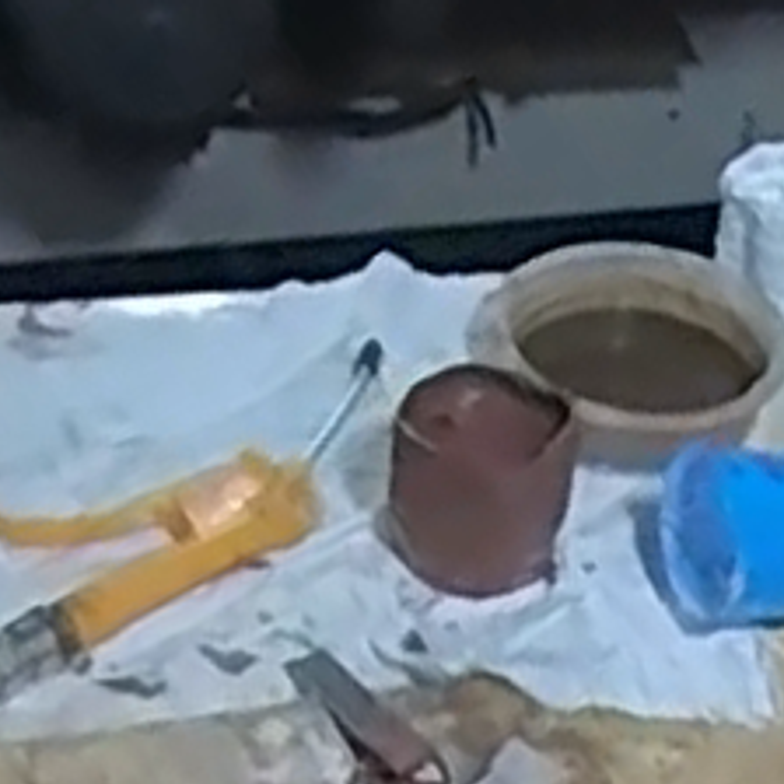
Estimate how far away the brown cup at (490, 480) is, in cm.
81.2
